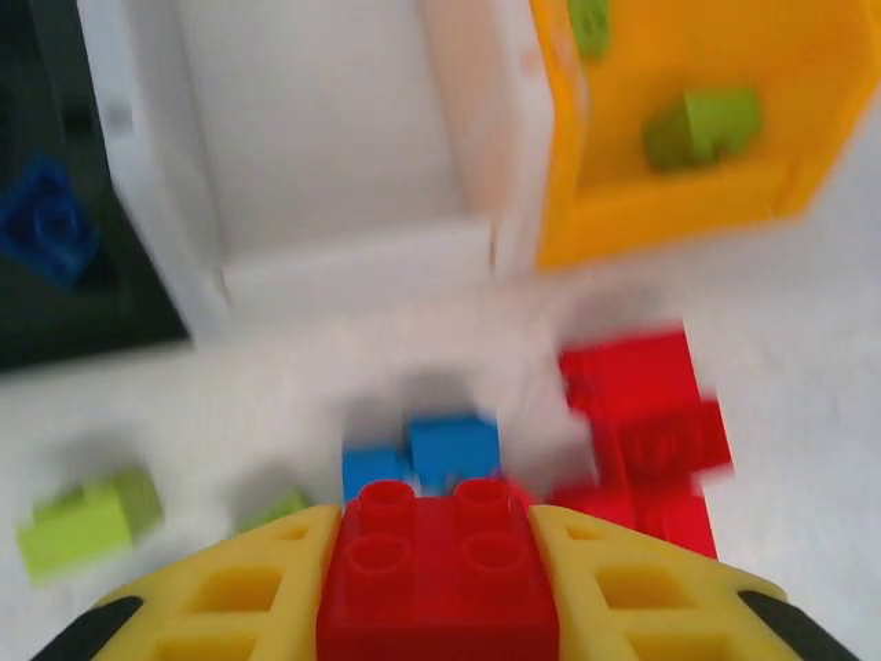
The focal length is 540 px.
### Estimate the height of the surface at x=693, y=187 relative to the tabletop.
4.4 cm.

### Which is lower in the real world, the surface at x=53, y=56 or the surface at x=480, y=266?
The surface at x=480, y=266.

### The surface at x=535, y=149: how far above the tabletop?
7.2 cm.

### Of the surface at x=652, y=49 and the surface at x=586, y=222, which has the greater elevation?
The surface at x=586, y=222.

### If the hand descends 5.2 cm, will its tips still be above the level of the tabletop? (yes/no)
Yes.

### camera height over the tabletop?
22.1 cm.

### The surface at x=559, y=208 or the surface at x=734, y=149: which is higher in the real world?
The surface at x=559, y=208.

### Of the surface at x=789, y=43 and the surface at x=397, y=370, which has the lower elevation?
The surface at x=397, y=370.

